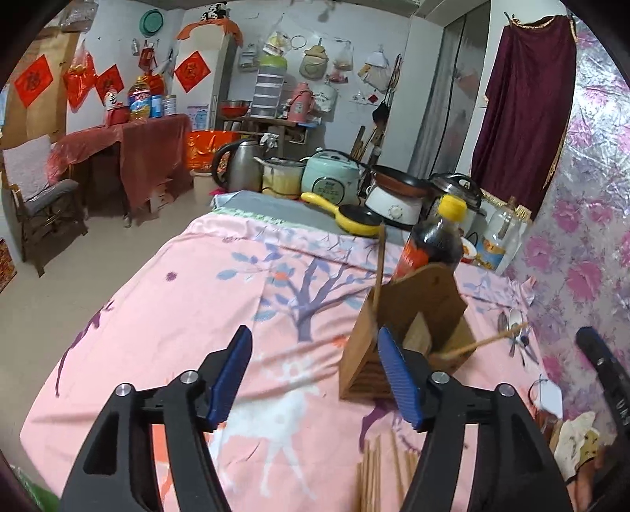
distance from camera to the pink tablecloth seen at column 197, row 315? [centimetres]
It's roughly 35.8 centimetres from the lens.
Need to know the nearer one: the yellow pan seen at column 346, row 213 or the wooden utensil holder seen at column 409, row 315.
Going with the wooden utensil holder.
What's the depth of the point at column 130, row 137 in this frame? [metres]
About 0.972 metres from the camera.
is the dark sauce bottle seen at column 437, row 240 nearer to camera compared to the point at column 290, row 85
yes
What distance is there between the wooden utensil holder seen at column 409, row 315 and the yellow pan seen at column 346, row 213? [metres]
I get 0.512 metres.
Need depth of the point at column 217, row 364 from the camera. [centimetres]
Its depth is about 8.0 centimetres.
